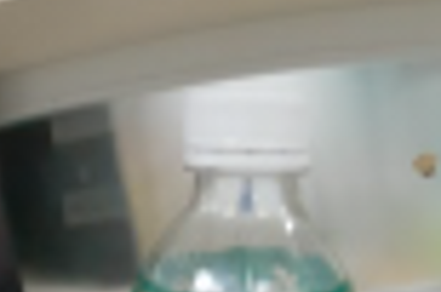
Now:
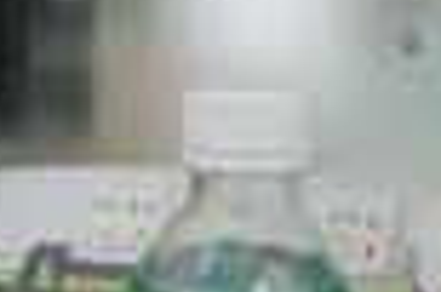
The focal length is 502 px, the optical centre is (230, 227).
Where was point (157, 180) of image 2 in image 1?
out of view
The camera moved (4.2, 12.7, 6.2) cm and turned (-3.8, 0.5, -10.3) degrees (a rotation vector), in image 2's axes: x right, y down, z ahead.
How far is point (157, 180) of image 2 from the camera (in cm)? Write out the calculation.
Same point in image 1: out of view, so can't triangulate
Depth: about 49.8 cm
